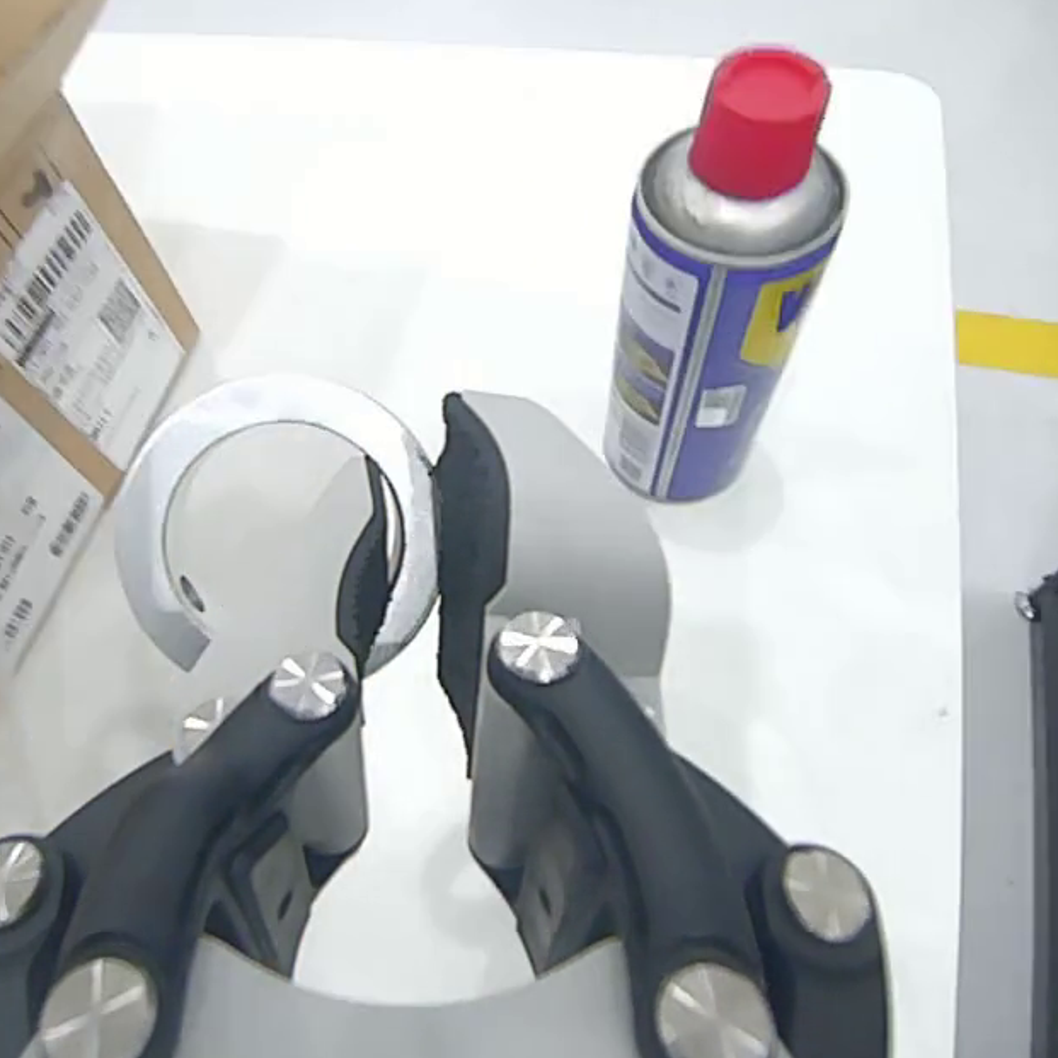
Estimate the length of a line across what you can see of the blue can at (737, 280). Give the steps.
Physical size ≈ 6.1 cm
Opposite edges: (629, 236), (807, 310)
Apparent size = sqrt((807 - 629)^2 + (310 - 236)^2) = 193 px
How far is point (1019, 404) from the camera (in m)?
1.017
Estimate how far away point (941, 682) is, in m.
0.315
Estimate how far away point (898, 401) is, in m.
0.375
